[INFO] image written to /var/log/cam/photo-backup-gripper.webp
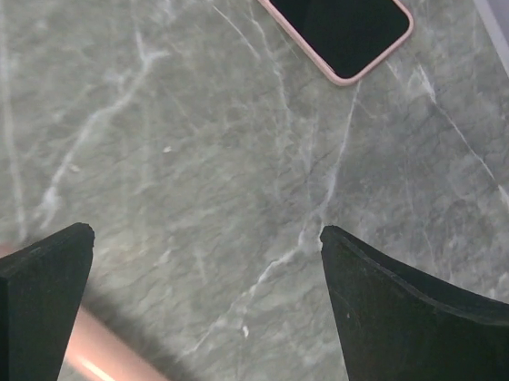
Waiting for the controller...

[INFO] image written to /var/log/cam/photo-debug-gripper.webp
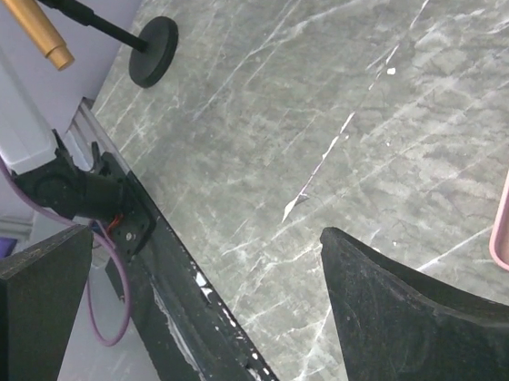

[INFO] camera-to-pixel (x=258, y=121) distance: 40.7 cm
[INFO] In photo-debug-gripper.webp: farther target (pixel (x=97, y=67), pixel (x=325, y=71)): pixel (x=97, y=67)
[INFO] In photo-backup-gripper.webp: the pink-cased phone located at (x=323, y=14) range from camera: 30.1 cm
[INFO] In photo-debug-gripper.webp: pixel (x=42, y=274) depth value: 10.4 cm
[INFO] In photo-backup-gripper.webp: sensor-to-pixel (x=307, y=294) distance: 30.6 cm
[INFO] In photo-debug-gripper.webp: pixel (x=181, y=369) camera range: 39.6 cm
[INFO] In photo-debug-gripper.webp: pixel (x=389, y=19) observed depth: 33.2 cm
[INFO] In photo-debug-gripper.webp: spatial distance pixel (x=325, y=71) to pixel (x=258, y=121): 8.3 cm
